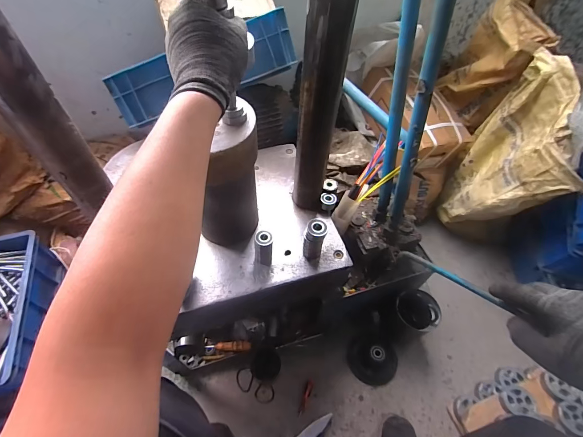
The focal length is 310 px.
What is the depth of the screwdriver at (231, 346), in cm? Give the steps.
Opposite edges: (206, 345), (251, 345)
Actual size parallel to the image plane: about 13.3 cm
Size in pixels = 251 - 206 = 45 px
Distance from the camera = focal length * actual size / size in pixels = 310 * 13.3 / 45 = 91.6 cm
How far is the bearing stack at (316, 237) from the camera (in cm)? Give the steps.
Opposite edges: (319, 218), (307, 260)
Actual size parallel to the image plane: about 8.4 cm
Size in pixels = sqrt((319 - 307)^2 + (260 - 218)^2) = 44 px
Distance from the camera = focal length * actual size / size in pixels = 310 * 8.4 / 44 = 59.2 cm
